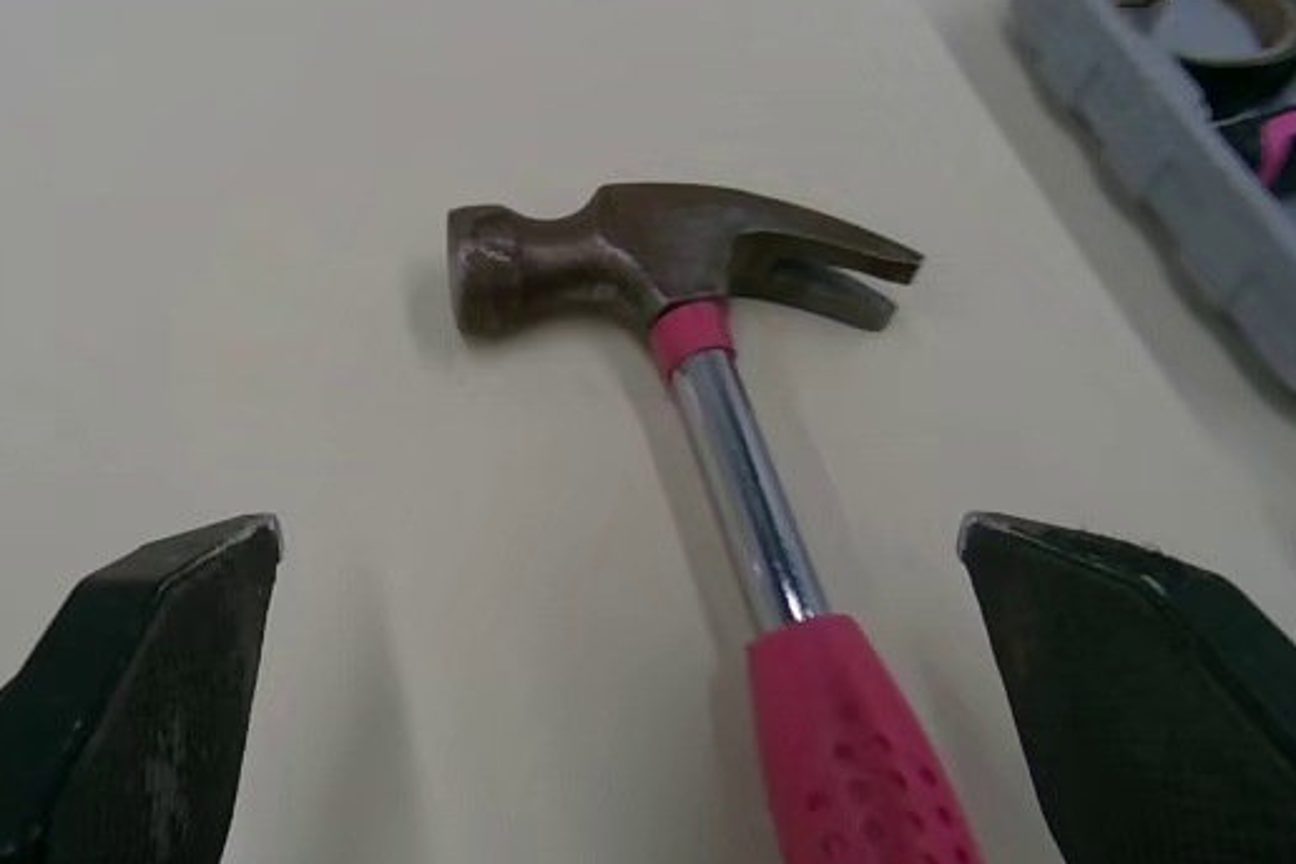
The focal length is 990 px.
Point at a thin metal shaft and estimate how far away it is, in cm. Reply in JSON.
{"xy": [779, 581], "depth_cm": 13.4}
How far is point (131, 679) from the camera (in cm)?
6.6
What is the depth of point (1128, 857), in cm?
7.5
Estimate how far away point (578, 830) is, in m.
0.123
